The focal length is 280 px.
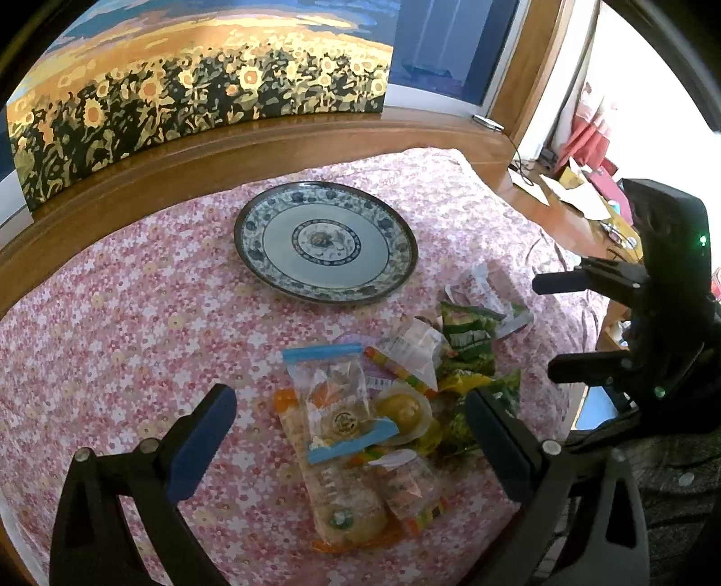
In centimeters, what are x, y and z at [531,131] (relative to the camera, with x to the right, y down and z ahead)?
(74.1, -70.9, 75.8)

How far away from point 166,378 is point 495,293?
279 millimetres

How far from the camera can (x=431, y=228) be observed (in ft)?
1.024

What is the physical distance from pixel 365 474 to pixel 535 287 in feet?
0.657

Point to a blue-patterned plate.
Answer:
(245,243)

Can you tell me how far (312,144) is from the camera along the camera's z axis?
288 mm

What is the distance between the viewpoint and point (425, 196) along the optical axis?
0.363 meters

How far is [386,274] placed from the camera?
0.826 feet

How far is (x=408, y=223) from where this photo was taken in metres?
0.308

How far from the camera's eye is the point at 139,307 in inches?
7.04

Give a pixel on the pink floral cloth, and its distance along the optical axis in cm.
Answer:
(135, 315), 17.5 cm

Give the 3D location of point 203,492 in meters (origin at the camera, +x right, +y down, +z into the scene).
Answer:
(-0.086, 0.109, 0.119)

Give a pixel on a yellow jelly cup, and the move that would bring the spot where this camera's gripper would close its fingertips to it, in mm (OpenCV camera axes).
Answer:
[403,408], offset (33, 26, 25)

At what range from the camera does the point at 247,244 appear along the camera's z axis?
0.231 meters

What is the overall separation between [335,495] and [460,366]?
125mm

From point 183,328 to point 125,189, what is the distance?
0.490ft

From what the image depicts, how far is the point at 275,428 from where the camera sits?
0.155 metres

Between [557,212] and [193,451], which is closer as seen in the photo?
[193,451]

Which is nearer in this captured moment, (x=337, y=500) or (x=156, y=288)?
(x=337, y=500)

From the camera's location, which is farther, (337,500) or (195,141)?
(195,141)
